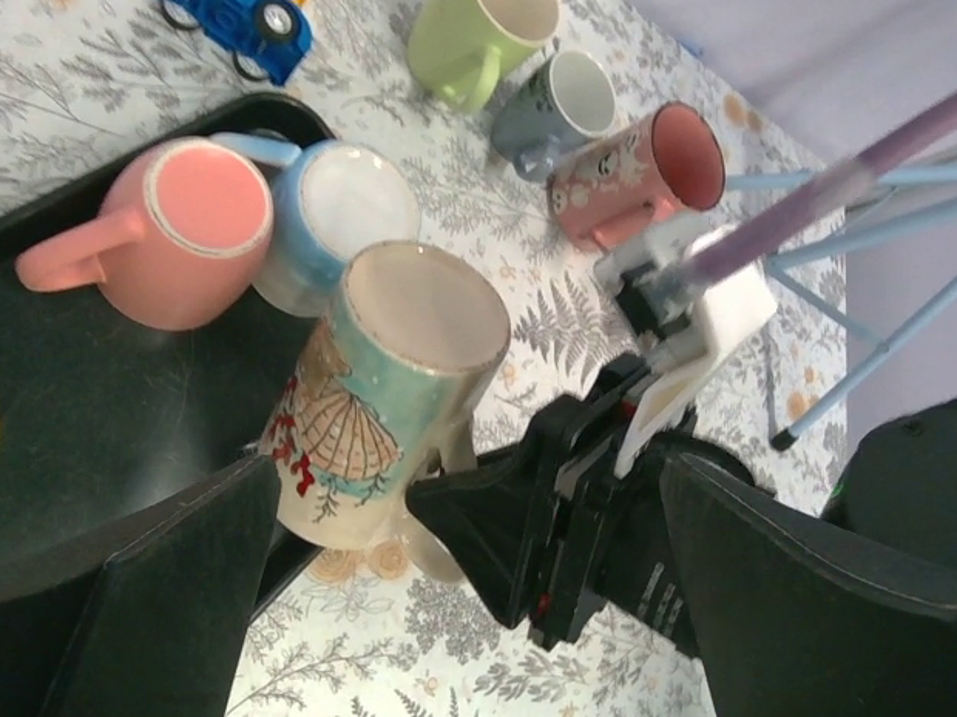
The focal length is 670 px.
Move the pink mug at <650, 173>, not the camera: which way, horizontally, gets it centred in the image?
left

Which way, right or left, must a person slide the black tray at <136, 404> in this image to put it in line with the gripper?
right

Image question: is the pink mug up or down from the black tray at <136, 404>?
up

If the gripper moves 60 cm forward, will its fingertips undershoot the pink mug? True or false?
false

